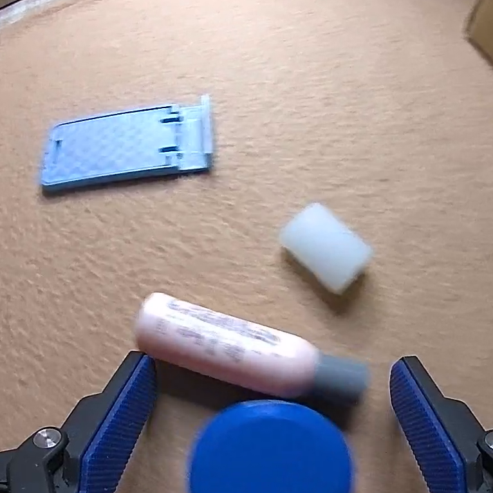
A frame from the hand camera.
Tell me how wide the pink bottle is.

2.0 centimetres

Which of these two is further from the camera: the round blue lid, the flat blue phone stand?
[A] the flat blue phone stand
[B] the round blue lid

[A]

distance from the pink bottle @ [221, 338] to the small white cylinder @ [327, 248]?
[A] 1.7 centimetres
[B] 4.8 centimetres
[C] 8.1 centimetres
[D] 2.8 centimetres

[B]

